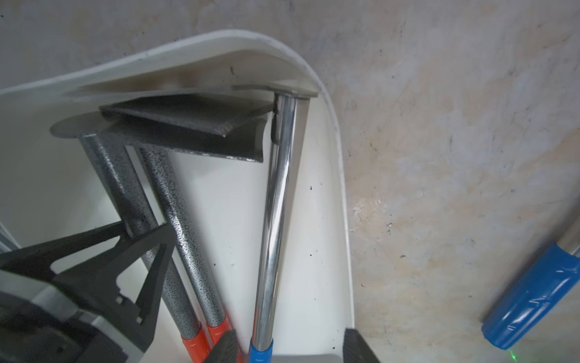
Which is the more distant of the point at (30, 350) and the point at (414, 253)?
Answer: point at (414, 253)
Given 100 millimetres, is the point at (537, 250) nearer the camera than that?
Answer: no
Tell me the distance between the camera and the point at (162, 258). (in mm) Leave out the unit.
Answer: 164
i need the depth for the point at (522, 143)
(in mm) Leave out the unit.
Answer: 172
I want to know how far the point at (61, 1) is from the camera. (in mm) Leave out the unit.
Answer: 191
